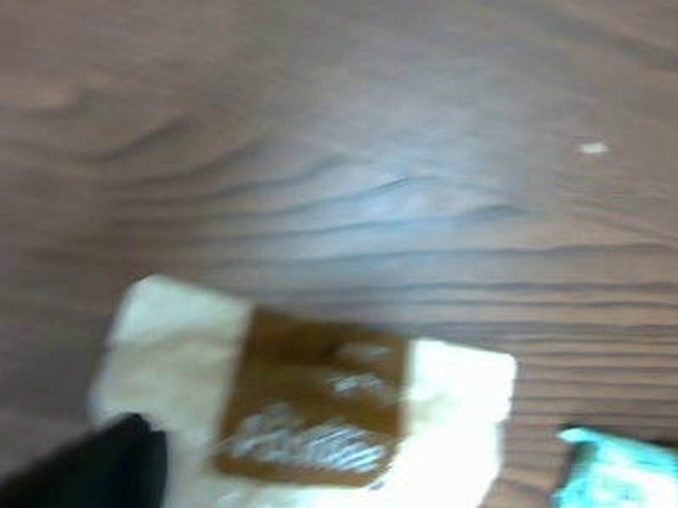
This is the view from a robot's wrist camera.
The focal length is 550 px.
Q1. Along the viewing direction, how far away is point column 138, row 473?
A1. 0.092 m.

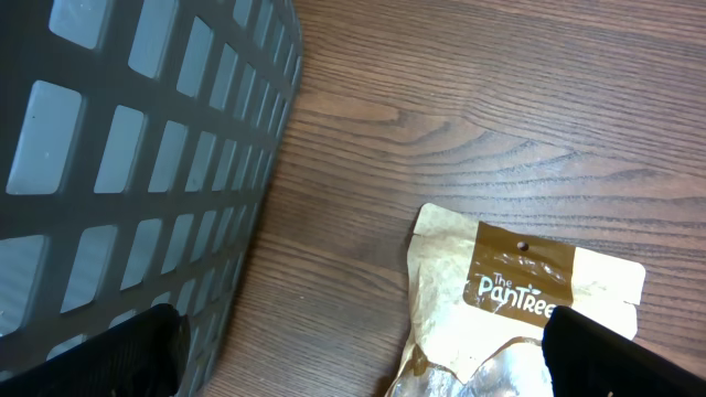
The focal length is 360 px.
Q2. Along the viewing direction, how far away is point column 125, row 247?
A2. 0.128 m.

